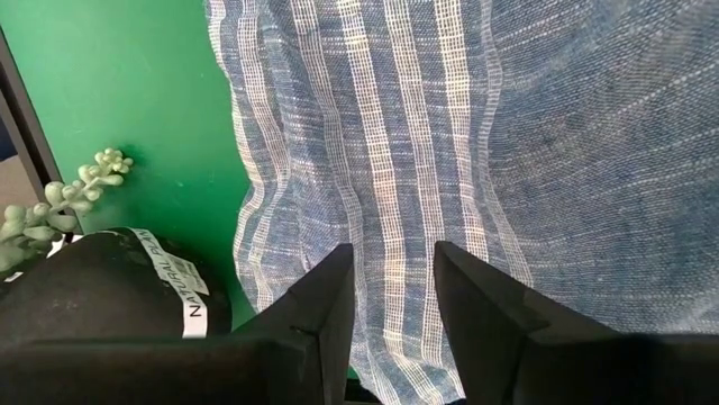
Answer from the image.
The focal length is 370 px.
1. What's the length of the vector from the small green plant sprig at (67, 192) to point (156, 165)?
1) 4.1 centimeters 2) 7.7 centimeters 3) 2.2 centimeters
1
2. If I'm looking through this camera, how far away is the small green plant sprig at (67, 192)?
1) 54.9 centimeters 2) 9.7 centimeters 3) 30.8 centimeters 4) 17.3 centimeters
4
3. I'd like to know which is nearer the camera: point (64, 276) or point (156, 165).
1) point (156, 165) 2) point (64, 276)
2
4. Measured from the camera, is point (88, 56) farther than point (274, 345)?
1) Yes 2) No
1
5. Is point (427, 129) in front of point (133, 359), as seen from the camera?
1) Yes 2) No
2
